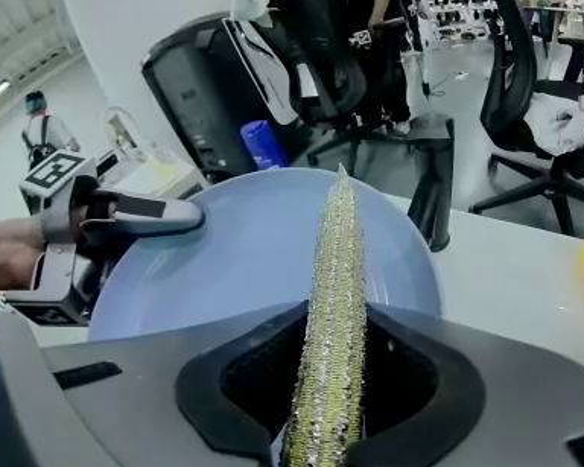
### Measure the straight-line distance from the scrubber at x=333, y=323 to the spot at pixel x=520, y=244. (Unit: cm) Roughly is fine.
About 30 centimeters apart.

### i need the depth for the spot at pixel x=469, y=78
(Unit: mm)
Roughly 1553 millimeters.

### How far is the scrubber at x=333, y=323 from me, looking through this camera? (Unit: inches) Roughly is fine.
I'd say 3 inches.

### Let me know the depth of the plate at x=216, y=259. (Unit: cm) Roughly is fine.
Around 22 centimeters.

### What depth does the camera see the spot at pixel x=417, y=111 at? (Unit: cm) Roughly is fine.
Its depth is about 147 centimeters.

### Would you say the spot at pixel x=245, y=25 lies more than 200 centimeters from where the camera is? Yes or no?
No

